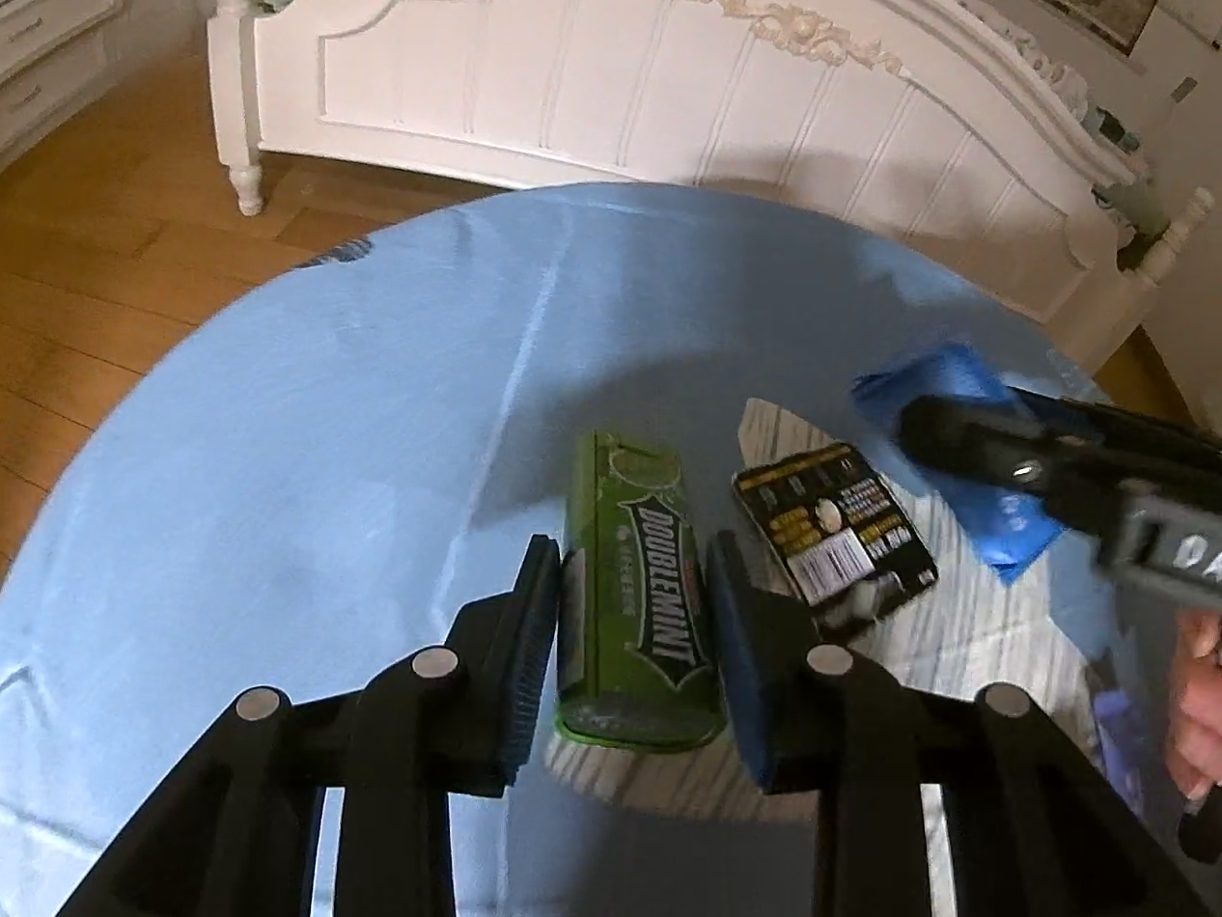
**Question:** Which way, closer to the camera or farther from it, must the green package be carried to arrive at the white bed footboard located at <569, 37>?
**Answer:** Farther

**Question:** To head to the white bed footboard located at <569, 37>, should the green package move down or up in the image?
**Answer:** Up

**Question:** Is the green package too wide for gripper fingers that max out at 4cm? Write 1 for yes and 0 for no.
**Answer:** 0

